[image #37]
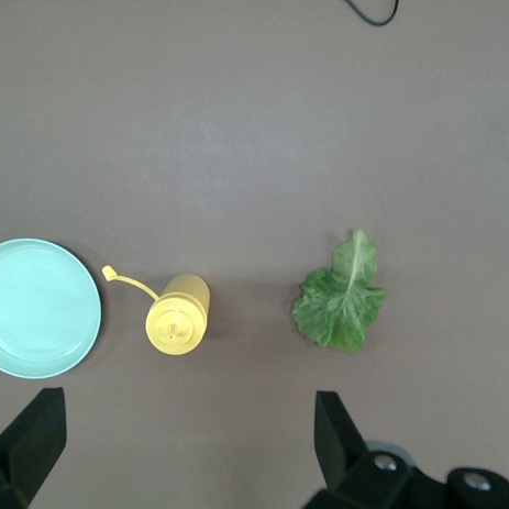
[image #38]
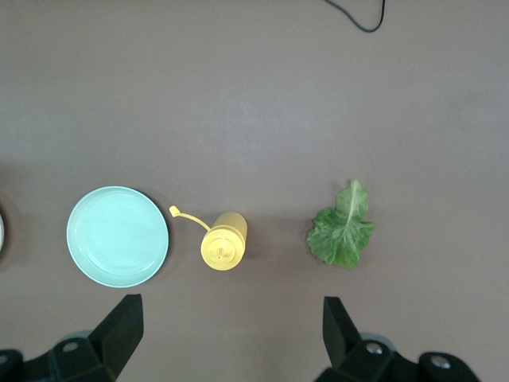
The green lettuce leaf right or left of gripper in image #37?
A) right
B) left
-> A)
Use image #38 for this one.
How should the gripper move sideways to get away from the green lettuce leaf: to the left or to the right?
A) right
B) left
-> B)
